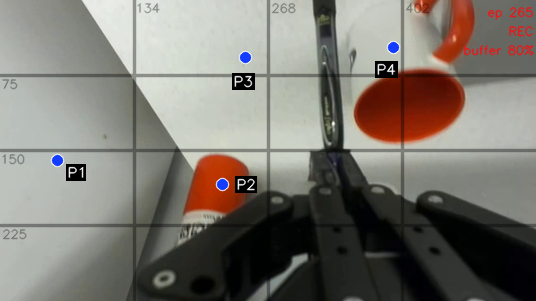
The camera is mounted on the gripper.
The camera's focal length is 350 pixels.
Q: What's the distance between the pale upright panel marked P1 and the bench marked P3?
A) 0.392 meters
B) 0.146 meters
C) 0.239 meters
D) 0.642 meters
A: C) 0.239 meters
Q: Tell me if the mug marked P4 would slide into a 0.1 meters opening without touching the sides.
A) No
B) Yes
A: B) Yes
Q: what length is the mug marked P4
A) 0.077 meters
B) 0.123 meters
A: B) 0.123 meters
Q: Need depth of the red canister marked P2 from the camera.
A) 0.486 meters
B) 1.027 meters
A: A) 0.486 meters
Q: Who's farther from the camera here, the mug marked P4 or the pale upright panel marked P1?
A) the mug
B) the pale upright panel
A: B) the pale upright panel
